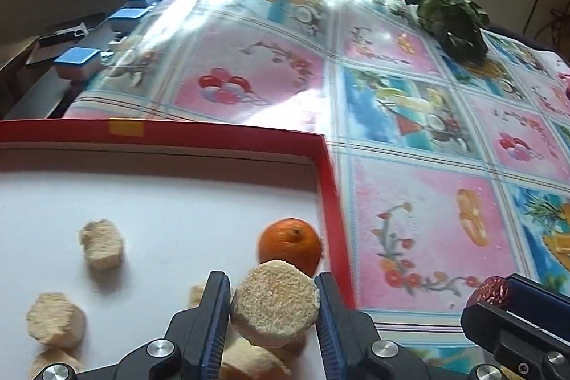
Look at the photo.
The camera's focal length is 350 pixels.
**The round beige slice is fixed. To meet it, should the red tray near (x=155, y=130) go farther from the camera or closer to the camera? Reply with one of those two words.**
Closer.

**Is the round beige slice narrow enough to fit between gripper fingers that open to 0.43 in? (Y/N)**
N.

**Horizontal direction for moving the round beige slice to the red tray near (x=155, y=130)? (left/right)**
Left.

